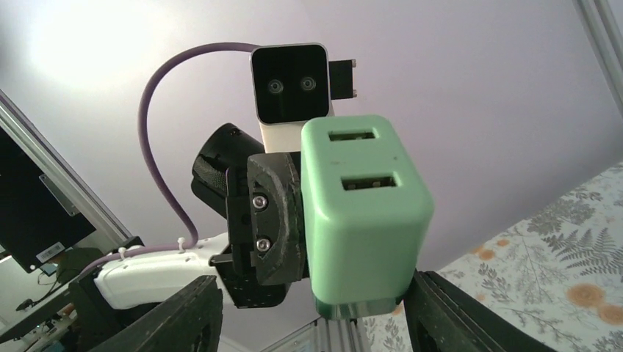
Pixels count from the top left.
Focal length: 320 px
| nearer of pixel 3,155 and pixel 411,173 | Pixel 411,173. |
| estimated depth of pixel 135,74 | 23 inches. |
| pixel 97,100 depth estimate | 24 inches. |
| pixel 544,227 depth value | 23 inches. |
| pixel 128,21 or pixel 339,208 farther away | Pixel 128,21. |
